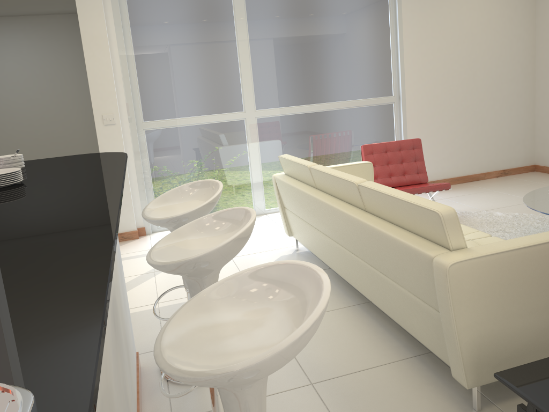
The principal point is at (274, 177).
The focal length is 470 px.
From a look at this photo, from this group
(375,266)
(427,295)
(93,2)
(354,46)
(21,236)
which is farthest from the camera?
(354,46)

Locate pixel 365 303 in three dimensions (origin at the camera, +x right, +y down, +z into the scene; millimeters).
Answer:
(623, 854, 3236)

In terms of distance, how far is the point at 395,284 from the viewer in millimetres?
2459

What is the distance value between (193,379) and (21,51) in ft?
29.5

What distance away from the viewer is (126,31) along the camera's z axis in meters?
5.11

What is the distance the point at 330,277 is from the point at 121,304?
193 centimetres

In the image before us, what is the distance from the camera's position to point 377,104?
6068 millimetres

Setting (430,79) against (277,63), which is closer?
(277,63)

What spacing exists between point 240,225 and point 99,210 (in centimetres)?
78

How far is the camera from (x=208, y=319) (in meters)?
1.27

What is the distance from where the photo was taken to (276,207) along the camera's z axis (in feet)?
19.3

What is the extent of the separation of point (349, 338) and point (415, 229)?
920 mm

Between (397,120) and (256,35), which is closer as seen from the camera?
(256,35)

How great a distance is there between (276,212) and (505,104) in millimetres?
3524

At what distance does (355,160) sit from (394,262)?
12.5 ft

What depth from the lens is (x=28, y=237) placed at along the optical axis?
1023mm

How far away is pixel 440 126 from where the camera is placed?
248 inches

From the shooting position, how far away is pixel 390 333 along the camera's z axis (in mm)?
2816

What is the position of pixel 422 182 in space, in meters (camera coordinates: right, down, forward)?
(1.63, 0.05, 5.23)

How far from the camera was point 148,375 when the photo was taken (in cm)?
262

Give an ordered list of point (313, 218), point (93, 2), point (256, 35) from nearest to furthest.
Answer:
point (313, 218) < point (93, 2) < point (256, 35)

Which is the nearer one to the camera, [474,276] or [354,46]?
[474,276]

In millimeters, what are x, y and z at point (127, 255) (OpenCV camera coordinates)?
(-1472, 776, 4748)
